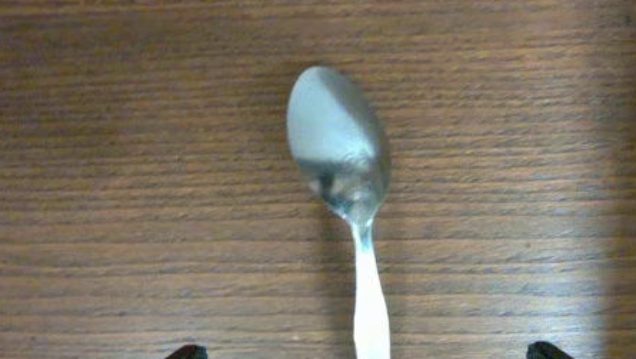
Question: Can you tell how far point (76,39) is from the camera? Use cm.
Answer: 13.9 cm

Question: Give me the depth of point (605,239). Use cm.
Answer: 12.9 cm

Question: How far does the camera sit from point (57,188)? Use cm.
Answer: 14.5 cm

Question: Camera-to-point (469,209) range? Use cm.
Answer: 13.3 cm

